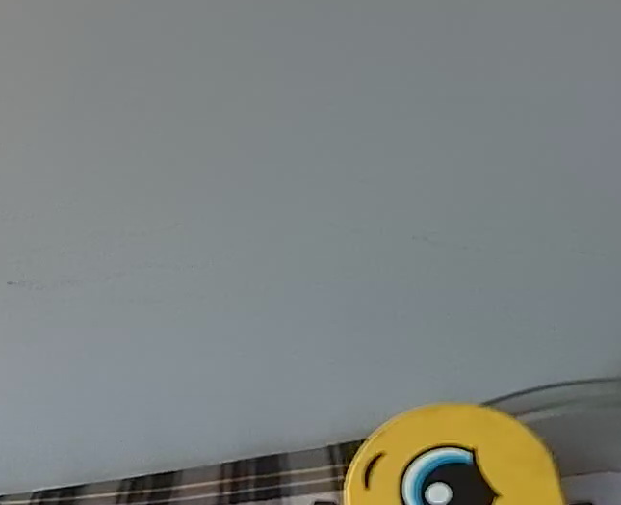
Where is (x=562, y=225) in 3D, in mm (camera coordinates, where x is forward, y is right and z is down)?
(351, 158, -21)

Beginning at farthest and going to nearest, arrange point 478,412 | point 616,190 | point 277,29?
point 616,190
point 277,29
point 478,412

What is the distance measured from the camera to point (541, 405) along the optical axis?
0.252m

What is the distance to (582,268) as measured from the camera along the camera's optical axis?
14.11 inches

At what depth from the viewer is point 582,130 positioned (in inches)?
13.27

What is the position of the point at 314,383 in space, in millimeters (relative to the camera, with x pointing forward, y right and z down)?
(363, 2, 81)

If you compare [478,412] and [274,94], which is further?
[274,94]

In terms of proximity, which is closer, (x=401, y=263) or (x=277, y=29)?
(x=277, y=29)

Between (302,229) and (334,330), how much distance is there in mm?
64

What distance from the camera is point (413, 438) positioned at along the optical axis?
0.100 meters

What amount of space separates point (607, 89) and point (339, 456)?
28.8cm

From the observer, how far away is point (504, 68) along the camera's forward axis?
327 mm

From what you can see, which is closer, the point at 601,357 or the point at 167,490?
the point at 167,490

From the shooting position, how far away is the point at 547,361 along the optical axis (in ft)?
1.217

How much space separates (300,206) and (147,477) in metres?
0.196

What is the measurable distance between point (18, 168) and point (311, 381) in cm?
22.9

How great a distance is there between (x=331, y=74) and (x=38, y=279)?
0.212 m

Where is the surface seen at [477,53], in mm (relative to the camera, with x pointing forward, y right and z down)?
(325, 91, -120)

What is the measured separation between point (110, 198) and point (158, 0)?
11.6 cm

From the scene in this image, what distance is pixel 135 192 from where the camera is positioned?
13.22 inches

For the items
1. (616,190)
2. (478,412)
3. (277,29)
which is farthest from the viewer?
(616,190)

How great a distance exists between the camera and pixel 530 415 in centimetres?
25.0

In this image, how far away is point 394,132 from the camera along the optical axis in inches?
13.14
